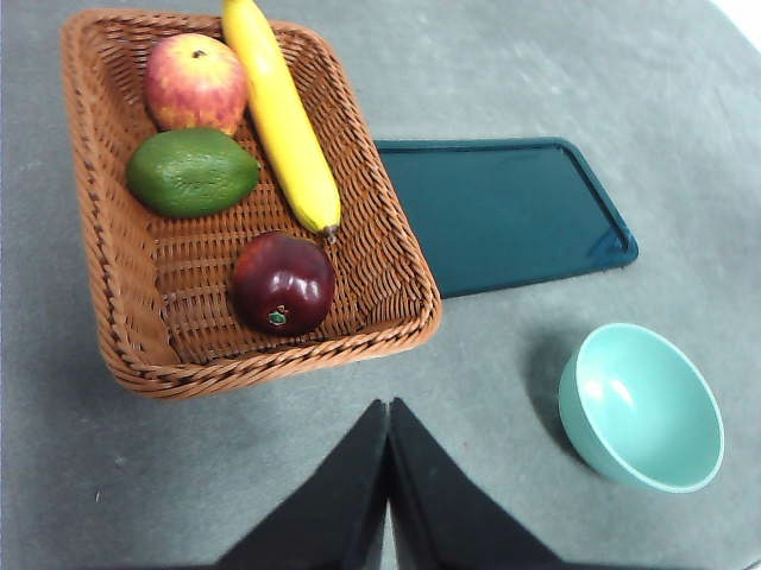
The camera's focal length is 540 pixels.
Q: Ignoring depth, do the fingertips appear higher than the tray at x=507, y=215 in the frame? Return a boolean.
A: False.
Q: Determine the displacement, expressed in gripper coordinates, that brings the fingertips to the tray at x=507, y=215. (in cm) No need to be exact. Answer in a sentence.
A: Shift 11 centimetres to the right, 4 centimetres down and 39 centimetres forward.
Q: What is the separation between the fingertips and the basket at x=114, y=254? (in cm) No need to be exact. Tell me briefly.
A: My estimate: 23 centimetres.
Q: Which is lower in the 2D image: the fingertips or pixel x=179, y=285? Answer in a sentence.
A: The fingertips are lower in the 2D image.
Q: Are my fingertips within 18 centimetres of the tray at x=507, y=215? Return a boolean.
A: false
